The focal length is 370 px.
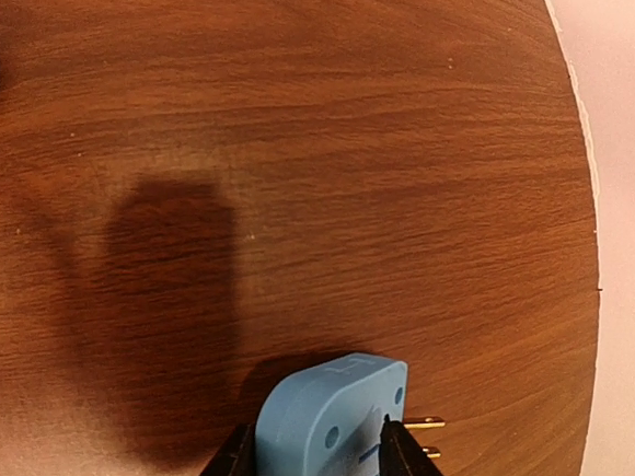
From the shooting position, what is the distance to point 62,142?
88 mm

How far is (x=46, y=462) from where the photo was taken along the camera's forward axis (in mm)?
80

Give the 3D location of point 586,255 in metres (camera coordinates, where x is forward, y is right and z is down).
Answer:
(0.181, 0.160, 0.010)

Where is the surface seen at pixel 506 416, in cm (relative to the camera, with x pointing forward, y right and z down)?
(15.2, 9.3, 8.7)

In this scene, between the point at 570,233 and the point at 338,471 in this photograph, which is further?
the point at 570,233

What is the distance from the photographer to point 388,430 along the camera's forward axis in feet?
0.28

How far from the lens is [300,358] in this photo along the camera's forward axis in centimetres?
11.3

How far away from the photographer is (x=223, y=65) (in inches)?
4.18

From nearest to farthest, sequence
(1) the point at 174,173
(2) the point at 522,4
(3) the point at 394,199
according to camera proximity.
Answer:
1. (1) the point at 174,173
2. (3) the point at 394,199
3. (2) the point at 522,4

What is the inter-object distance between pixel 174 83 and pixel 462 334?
0.456 ft

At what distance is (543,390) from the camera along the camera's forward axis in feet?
0.54

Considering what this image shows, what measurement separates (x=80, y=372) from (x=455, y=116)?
164 millimetres

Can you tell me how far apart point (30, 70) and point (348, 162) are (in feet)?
0.36

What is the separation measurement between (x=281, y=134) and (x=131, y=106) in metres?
0.05

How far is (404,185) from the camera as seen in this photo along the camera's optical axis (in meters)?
0.13

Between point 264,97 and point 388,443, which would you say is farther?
point 264,97

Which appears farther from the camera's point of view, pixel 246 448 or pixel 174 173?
pixel 174 173

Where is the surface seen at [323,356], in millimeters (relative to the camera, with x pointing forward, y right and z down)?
(116, 2, 38)

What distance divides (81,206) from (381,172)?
0.10 metres

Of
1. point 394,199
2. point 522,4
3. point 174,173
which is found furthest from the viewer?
point 522,4

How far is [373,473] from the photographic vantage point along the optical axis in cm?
10.1

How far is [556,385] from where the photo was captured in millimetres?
170

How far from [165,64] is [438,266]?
118 millimetres
